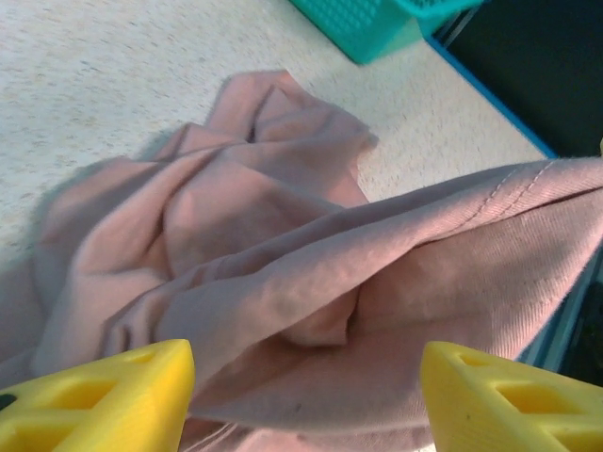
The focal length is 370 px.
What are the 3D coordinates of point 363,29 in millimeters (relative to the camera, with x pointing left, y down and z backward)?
(-75, -236, -439)

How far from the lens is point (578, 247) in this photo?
0.299 feet

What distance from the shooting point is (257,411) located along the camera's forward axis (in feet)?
0.461

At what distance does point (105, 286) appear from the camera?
0.162 m

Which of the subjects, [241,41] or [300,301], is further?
[241,41]

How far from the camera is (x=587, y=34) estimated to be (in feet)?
1.654

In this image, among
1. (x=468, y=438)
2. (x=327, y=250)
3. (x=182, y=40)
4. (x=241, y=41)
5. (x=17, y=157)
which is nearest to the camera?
(x=468, y=438)

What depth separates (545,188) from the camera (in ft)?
0.299

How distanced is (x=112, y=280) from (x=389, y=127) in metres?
0.368

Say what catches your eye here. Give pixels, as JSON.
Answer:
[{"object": "t-shirt", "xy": [284, 245]}]

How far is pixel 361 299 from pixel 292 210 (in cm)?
7.6

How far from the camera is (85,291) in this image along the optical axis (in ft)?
0.523

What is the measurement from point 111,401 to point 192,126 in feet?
0.753

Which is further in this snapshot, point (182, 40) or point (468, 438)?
point (182, 40)

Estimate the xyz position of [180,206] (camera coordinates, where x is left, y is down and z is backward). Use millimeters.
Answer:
(67, -10, -203)

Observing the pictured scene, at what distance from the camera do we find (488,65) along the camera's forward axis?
1.977 feet

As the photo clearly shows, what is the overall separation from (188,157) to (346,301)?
14.5cm

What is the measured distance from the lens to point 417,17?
385mm
